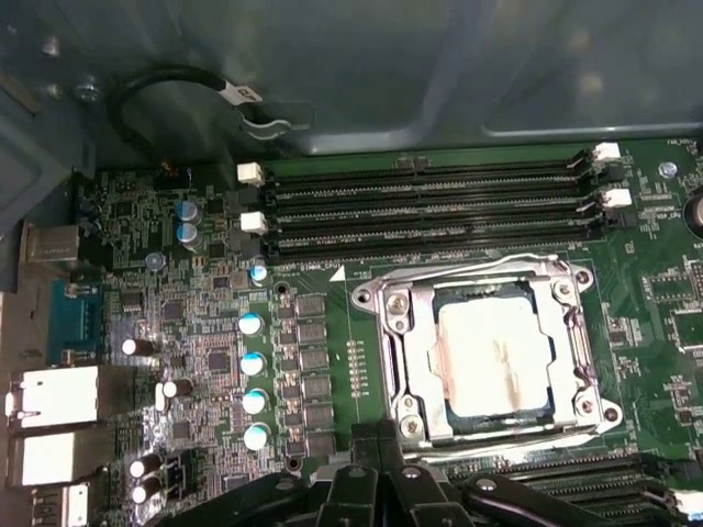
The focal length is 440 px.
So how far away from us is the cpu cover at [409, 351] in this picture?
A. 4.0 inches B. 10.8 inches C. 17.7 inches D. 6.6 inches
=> D. 6.6 inches
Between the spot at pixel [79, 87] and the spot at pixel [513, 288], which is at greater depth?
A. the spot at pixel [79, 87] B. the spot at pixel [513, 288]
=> B. the spot at pixel [513, 288]
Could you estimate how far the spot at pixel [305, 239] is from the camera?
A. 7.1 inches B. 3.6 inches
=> A. 7.1 inches
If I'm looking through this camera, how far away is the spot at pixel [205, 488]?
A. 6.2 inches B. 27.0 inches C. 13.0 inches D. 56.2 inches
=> A. 6.2 inches
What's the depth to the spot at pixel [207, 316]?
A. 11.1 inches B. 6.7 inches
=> B. 6.7 inches
